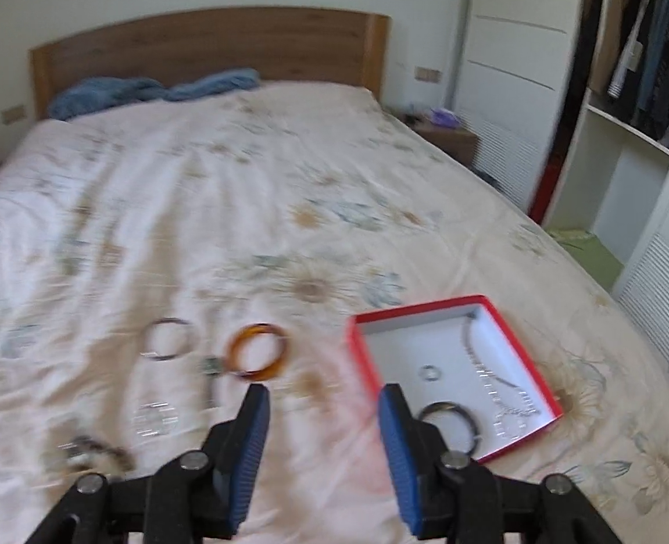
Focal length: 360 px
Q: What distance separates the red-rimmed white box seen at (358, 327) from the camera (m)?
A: approximately 0.423 m
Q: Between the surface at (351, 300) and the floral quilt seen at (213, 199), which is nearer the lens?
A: the surface at (351, 300)
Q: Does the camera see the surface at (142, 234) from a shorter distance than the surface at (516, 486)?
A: no
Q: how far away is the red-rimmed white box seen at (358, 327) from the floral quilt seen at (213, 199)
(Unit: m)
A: approximately 0.436 m
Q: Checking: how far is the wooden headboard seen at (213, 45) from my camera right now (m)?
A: approximately 1.399 m
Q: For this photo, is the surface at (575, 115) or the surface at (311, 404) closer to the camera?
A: the surface at (311, 404)
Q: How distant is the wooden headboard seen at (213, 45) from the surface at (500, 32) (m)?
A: approximately 1.455 m
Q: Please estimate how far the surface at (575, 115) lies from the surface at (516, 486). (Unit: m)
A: approximately 1.754 m
